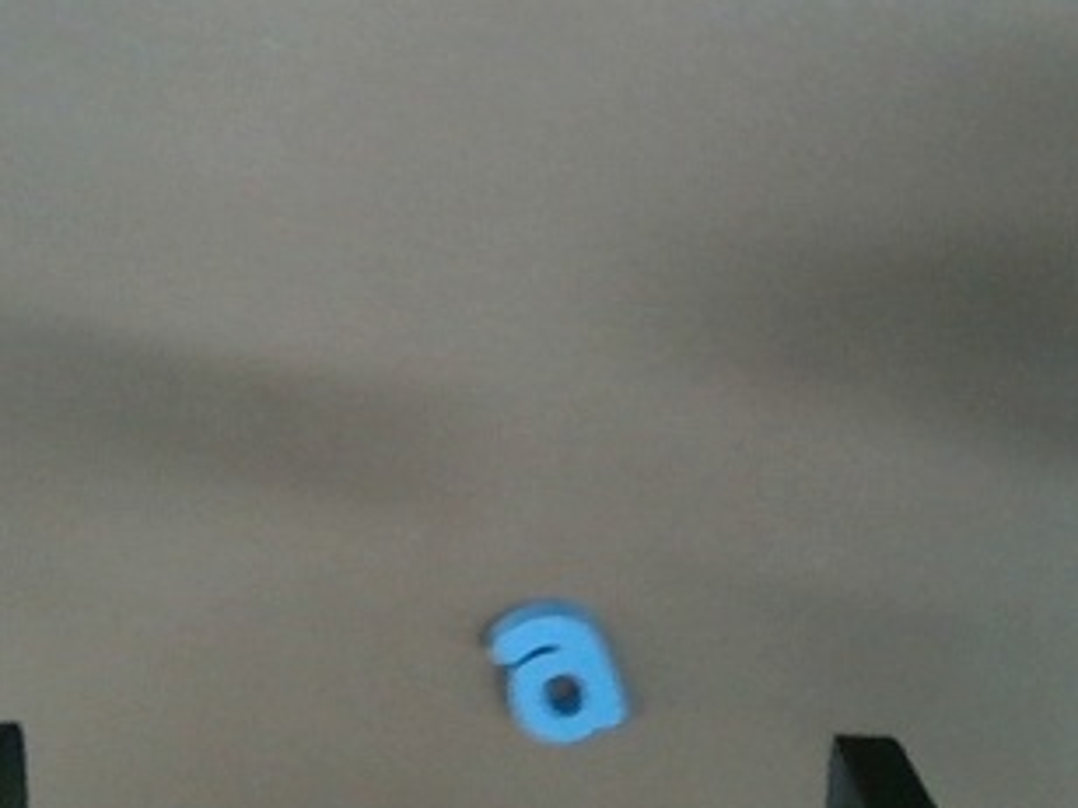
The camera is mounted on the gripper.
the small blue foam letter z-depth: 31 cm.
